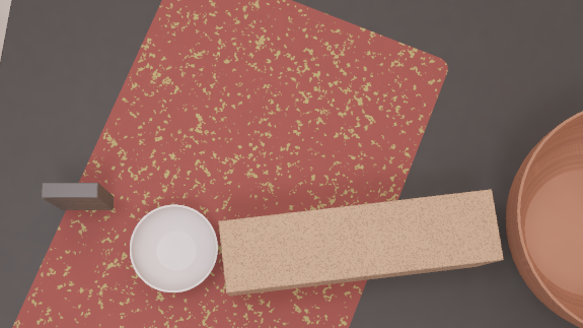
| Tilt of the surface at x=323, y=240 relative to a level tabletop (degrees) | 0° |
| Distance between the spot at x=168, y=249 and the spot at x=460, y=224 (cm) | 28 cm |
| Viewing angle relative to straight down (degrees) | 14° |
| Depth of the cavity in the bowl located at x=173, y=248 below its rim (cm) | 2 cm |
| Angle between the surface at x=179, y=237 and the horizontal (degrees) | 1° |
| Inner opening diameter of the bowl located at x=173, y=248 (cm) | 8 cm |
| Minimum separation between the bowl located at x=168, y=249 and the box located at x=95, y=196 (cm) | 3 cm |
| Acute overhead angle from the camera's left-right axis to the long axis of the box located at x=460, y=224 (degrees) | 7° |
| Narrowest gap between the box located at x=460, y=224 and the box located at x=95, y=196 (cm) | 11 cm |
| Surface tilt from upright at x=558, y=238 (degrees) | 90° |
